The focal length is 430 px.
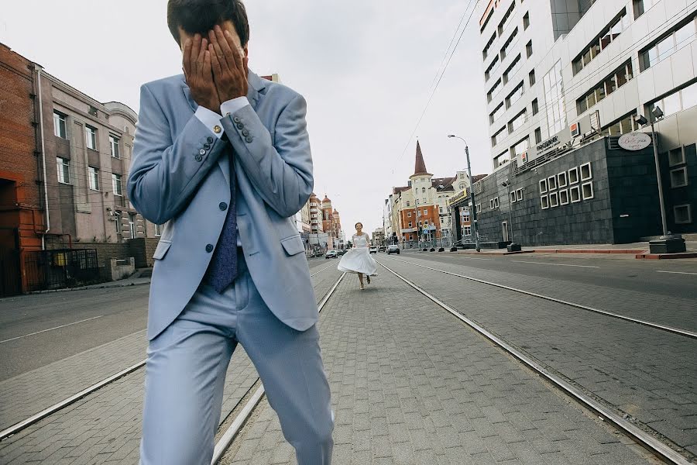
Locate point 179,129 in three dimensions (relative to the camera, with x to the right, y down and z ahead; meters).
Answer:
(-0.60, -0.36, 1.54)

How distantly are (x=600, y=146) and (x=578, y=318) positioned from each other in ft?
73.4

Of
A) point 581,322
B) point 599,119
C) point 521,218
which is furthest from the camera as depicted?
point 521,218

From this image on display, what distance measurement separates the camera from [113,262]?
87.6 ft

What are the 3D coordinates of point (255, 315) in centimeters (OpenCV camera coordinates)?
(-30, 27, 139)

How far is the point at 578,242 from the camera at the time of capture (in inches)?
1096

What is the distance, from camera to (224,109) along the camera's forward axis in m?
1.43

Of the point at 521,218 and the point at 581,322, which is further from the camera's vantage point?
the point at 521,218

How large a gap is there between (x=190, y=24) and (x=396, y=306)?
7370 mm

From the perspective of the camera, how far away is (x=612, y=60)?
24.9 m

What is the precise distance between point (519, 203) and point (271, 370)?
3810 centimetres

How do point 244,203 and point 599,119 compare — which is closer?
point 244,203

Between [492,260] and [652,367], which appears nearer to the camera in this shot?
[652,367]

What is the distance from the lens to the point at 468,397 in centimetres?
332

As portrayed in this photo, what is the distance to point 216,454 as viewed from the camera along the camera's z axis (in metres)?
2.56

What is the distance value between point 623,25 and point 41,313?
2992cm

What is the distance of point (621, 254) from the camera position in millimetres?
18359

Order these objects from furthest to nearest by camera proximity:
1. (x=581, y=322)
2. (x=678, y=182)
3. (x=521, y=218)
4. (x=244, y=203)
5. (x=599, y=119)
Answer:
(x=521, y=218)
(x=599, y=119)
(x=678, y=182)
(x=581, y=322)
(x=244, y=203)

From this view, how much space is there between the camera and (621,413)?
2854 millimetres

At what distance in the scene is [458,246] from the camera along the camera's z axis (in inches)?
1825

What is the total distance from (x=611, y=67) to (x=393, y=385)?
28.1 meters

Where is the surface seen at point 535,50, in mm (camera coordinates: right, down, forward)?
(15245, -14803, 35312)

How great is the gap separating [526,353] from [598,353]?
26.6 inches
